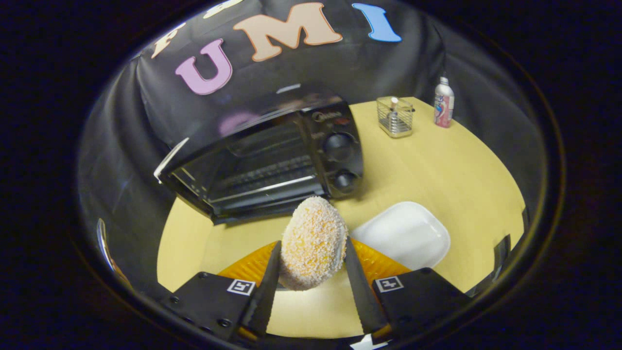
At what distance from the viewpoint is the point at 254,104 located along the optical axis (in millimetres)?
248

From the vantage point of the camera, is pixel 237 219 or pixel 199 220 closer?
pixel 237 219

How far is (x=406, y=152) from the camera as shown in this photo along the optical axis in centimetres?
33.8

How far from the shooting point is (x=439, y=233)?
18.0cm

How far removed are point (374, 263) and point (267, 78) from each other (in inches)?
27.29

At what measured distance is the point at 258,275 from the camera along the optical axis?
7.9cm

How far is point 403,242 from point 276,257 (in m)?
0.200

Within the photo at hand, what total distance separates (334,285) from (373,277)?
0.168 m

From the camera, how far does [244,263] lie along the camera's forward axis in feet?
0.301

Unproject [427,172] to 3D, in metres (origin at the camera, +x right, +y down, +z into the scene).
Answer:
(0.246, -0.022, 0.285)

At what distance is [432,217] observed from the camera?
205 mm

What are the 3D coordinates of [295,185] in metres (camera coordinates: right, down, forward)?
(-0.033, 0.009, 0.271)

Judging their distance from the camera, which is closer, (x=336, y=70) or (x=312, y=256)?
(x=312, y=256)

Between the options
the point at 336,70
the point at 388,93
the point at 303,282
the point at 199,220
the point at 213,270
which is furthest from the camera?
the point at 388,93

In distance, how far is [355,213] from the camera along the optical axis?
270mm

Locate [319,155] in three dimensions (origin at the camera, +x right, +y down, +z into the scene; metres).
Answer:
(0.006, -0.037, 0.193)

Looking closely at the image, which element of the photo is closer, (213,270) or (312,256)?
(312,256)

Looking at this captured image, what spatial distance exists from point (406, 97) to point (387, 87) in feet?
0.393

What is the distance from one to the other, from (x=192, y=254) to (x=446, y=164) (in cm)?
67.2

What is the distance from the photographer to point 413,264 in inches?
6.82

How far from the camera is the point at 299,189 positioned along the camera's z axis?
273 millimetres

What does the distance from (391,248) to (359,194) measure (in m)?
0.130

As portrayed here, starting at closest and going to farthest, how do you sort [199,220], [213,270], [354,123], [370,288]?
1. [370,288]
2. [354,123]
3. [213,270]
4. [199,220]
